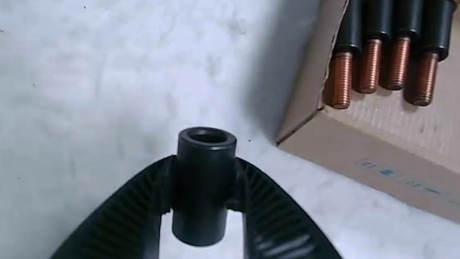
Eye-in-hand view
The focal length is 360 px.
### Determine the length of the sleeve. Answer in meters. Use a full sentence.
Taking its longest dimension, the sleeve measures about 0.042 meters.

### How wide is the sleeve, for grasping purposes (meters)? Use a full sentence.
Width-wise, the sleeve comes in at 0.021 meters.

